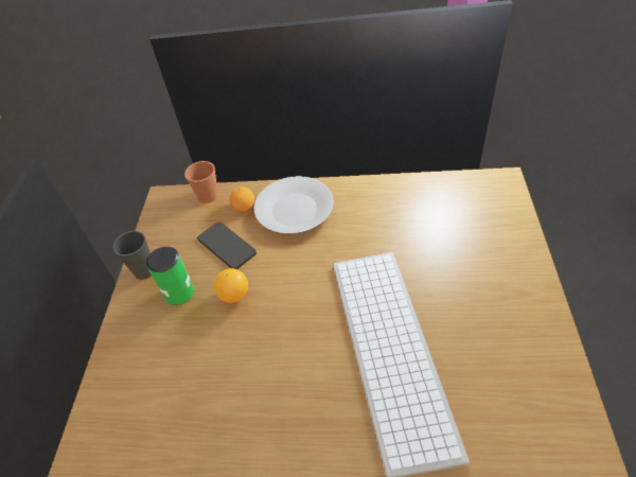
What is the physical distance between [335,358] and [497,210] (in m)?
0.509

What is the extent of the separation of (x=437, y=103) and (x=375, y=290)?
2.424 ft

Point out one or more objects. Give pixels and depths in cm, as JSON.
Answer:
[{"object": "can", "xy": [170, 275], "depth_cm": 97.5}, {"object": "cup", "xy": [136, 259], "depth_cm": 104.3}, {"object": "phone", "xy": [227, 245], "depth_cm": 114.0}, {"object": "keyboard", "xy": [396, 370], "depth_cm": 90.1}]

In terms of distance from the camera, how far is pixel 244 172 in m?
1.724

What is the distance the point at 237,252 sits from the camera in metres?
1.123

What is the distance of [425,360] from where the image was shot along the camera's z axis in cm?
90.9

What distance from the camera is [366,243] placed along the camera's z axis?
3.681 feet

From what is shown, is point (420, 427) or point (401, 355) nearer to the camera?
point (420, 427)

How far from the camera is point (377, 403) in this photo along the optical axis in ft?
2.834

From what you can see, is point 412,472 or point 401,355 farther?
point 401,355

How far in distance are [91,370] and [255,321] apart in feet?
1.100

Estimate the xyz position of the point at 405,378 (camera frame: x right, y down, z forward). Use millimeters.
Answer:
(150, 244, 889)

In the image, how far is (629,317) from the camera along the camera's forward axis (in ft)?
6.456

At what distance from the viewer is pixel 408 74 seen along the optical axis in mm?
1440

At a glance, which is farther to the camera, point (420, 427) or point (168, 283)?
point (168, 283)

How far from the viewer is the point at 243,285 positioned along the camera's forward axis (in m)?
1.014

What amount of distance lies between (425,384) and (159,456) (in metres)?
0.472

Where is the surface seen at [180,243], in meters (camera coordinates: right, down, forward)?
(-0.323, 0.011, 1.168)
